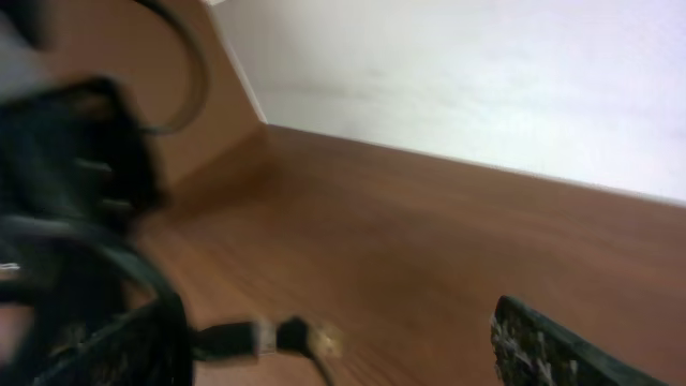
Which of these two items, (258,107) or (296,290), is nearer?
(296,290)

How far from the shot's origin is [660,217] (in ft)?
1.437

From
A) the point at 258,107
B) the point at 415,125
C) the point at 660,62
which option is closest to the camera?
the point at 660,62

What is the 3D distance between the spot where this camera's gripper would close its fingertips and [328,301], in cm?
40.8

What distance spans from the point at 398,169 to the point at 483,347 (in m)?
0.385

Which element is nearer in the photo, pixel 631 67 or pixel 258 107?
pixel 631 67

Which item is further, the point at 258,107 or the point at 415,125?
the point at 258,107

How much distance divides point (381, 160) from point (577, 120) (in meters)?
0.359

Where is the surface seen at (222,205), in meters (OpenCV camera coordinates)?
(-0.265, 0.031, 0.782)

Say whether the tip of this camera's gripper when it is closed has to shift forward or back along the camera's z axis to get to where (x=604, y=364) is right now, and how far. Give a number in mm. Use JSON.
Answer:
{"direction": "back", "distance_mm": 34}

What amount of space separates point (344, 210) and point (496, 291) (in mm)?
296

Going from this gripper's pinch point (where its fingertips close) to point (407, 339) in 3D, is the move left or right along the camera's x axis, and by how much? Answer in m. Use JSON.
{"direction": "right", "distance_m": 0.079}

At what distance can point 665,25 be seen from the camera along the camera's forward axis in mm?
358

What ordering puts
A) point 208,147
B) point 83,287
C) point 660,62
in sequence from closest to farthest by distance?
point 83,287 < point 660,62 < point 208,147

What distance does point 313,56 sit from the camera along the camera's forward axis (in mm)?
770

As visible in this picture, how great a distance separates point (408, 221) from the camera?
566 mm

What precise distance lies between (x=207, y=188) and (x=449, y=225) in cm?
60.9

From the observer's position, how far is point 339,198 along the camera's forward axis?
671 millimetres

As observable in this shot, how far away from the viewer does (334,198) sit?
0.676 m

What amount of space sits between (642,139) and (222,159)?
907 mm

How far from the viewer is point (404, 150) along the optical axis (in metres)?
0.742

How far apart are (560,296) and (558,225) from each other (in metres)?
0.118

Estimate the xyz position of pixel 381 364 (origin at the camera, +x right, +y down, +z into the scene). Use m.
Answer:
(0.046, 0.195, 0.393)

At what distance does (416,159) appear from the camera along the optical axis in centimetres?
70.1

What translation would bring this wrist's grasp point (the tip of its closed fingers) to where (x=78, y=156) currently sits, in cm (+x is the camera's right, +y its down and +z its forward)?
(-9.7, -4.8, 3.3)

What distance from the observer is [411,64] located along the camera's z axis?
1.988 feet

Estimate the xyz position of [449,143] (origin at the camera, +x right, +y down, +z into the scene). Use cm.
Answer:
(20.3, -9.0, 64.7)
